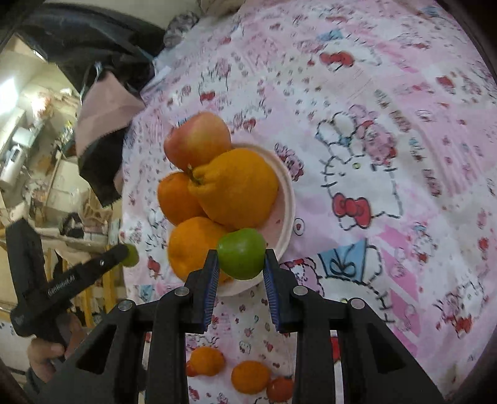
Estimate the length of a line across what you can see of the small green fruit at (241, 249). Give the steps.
True size ~ 3.3 cm
Edge pixels: (238, 230), (247, 279)
Apparent size = sqrt((247 - 238)**2 + (279 - 230)**2) = 50 px
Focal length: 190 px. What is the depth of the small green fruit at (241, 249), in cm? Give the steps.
Distance = focal length * true size / apparent size = 190 * 3.3 / 50 = 12.5 cm
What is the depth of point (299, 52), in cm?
23.0
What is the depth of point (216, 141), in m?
0.20
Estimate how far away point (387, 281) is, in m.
0.12
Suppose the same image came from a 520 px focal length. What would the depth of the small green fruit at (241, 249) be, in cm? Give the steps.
Distance = focal length * true size / apparent size = 520 * 3.3 / 50 = 34.3 cm
